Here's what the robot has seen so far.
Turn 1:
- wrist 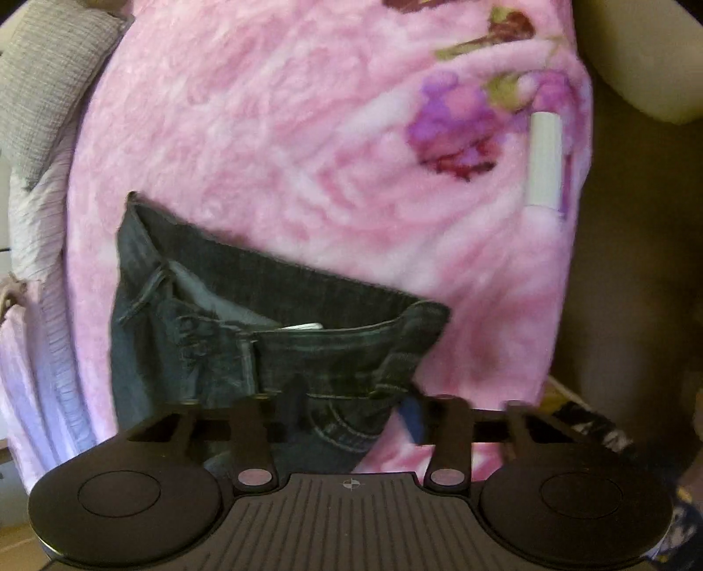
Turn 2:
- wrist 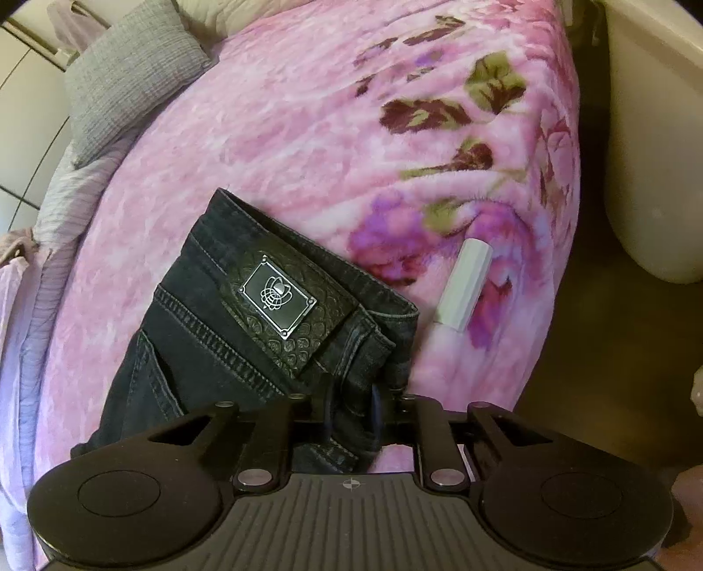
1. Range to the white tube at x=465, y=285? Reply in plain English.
The camera is separated from the white tube at x=465, y=285 by 14.9 centimetres.
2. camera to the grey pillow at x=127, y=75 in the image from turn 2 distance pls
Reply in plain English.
The grey pillow at x=127, y=75 in the image from turn 2 has a depth from the camera of 45.5 centimetres.
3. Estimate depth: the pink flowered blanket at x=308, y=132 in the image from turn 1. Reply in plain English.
The distance between the lens and the pink flowered blanket at x=308, y=132 in the image from turn 1 is 19.3 centimetres.
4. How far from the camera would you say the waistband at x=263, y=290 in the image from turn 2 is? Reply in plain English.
The waistband at x=263, y=290 in the image from turn 2 lies at roughly 18.0 centimetres from the camera.
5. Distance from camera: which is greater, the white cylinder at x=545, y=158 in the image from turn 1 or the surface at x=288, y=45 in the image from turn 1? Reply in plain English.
Measured from the camera, the farther of the white cylinder at x=545, y=158 in the image from turn 1 and the surface at x=288, y=45 in the image from turn 1 is the surface at x=288, y=45 in the image from turn 1.
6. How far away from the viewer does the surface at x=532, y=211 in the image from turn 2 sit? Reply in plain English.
The distance between the lens and the surface at x=532, y=211 in the image from turn 2 is 16.1 centimetres.
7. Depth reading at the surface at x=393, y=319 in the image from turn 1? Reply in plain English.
As far as I can tell, the surface at x=393, y=319 in the image from turn 1 is 17.5 centimetres from the camera.
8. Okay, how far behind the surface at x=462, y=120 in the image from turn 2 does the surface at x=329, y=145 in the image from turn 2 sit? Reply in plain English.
Compared with the surface at x=462, y=120 in the image from turn 2, the surface at x=329, y=145 in the image from turn 2 is farther from the lens by 4.8 centimetres.
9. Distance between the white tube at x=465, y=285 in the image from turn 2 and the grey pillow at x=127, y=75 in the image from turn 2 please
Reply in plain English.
The distance of the white tube at x=465, y=285 in the image from turn 2 from the grey pillow at x=127, y=75 in the image from turn 2 is about 79.0 centimetres.
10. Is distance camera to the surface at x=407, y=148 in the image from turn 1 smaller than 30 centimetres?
yes
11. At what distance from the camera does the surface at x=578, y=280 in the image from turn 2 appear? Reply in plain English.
The surface at x=578, y=280 in the image from turn 2 appears at a camera distance of 59.9 centimetres.
